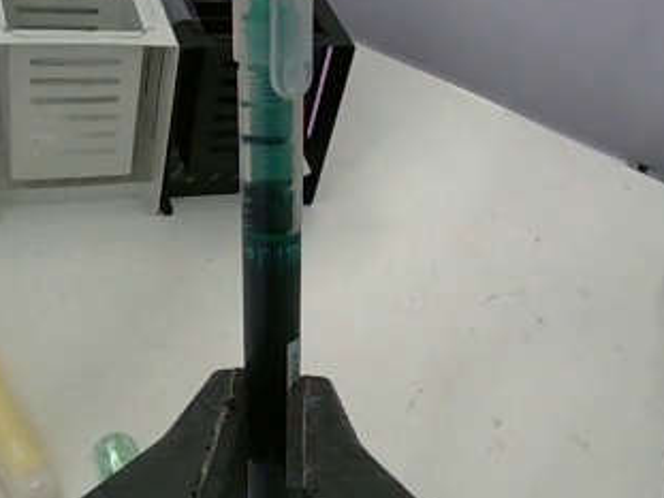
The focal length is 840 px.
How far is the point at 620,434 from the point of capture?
51.5 centimetres

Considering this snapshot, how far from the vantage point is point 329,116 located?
0.561 meters

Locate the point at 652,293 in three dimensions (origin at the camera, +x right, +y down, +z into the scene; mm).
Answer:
(234, 33, 619)

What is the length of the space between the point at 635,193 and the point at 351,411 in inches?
14.11

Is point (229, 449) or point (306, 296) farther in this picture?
point (306, 296)

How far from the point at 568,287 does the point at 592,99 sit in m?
0.251

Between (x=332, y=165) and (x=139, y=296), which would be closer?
(x=139, y=296)

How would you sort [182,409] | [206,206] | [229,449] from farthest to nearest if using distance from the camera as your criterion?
[206,206] → [182,409] → [229,449]

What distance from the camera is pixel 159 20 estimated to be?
1.599ft

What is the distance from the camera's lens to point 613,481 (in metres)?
0.489

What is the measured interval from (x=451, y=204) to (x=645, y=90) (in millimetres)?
245

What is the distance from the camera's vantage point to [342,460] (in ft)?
0.324

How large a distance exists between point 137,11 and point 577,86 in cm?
44.3

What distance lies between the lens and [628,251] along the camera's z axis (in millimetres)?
649

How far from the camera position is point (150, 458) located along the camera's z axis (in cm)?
9.9

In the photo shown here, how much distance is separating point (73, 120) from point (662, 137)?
53.3 centimetres

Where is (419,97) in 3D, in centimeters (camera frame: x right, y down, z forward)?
(7.5, -13.0, 73.7)

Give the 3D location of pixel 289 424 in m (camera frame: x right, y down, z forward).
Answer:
(-0.006, 0.024, 0.115)

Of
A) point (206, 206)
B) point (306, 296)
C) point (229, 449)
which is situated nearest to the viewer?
point (229, 449)

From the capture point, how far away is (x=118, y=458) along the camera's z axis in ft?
1.369

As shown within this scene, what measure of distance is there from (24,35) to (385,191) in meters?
0.286

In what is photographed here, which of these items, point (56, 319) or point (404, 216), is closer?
point (56, 319)

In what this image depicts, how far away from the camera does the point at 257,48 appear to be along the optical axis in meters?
0.122
